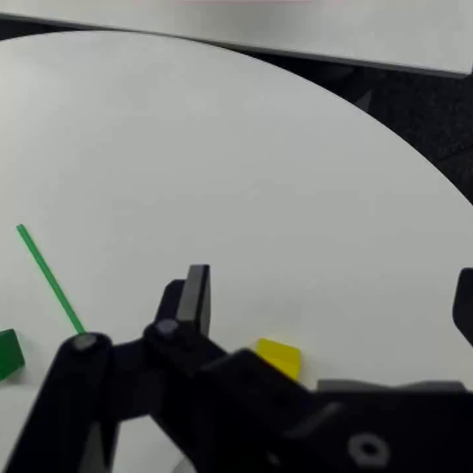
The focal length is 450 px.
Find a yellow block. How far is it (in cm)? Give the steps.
Position in the image: (282, 355)
Edge pixels: (259, 340), (299, 367)
Size in the image = √((299 - 259)² + (367 - 340)²) = 48 px
Actual size ≈ 5.7 cm
Depth = focal length · actual size / size in the image = 450 · 5.7 / 48 = 53.4 cm
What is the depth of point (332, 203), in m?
0.52
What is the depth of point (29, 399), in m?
0.59
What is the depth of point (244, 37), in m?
0.54
